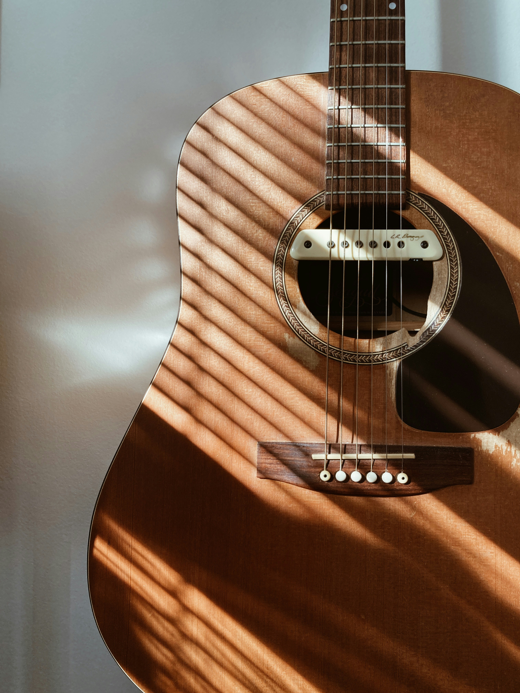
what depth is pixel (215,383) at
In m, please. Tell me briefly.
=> Looking through the camera, pixel (215,383) is about 0.436 m away.
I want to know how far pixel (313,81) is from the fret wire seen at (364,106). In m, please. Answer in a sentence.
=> The distance of pixel (313,81) from the fret wire seen at (364,106) is about 0.042 m.
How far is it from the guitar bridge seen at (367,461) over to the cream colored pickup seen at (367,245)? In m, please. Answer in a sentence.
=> In the real scene, the guitar bridge seen at (367,461) and the cream colored pickup seen at (367,245) are separated by 0.152 m, point to point.
